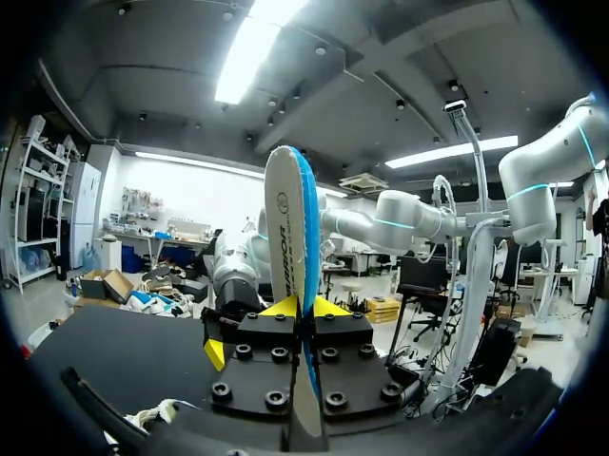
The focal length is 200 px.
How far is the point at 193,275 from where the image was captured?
119.21 inches

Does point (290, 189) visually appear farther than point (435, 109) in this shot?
No

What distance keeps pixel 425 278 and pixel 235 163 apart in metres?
4.301

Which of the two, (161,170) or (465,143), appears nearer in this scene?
(465,143)

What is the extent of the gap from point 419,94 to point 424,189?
313.7cm

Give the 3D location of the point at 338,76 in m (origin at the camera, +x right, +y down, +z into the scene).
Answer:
(0.375, -1.733, 1.899)

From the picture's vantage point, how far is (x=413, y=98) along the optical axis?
242.7 cm

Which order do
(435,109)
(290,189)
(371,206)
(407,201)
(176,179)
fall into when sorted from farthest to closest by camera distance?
(371,206)
(176,179)
(435,109)
(407,201)
(290,189)

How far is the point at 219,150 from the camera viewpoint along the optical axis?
403.5 cm

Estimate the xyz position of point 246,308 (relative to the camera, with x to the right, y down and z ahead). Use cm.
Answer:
(-9.9, 14.3, 30.4)

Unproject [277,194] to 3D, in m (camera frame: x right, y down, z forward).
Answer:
(-0.016, -0.016, 0.109)

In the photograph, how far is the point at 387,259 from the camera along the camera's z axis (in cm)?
605.9

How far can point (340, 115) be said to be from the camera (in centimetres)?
332.7

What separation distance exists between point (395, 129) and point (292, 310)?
428.0 cm

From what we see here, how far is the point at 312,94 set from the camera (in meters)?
2.338

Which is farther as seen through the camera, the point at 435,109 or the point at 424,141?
the point at 424,141

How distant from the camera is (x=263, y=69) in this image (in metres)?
2.242

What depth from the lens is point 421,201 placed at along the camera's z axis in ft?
1.812

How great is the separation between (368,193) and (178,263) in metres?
5.473

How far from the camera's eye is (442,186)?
788 mm

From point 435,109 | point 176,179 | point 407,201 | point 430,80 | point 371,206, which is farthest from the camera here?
point 371,206

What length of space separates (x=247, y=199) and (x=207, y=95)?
2703mm

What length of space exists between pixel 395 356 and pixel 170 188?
16.549 ft
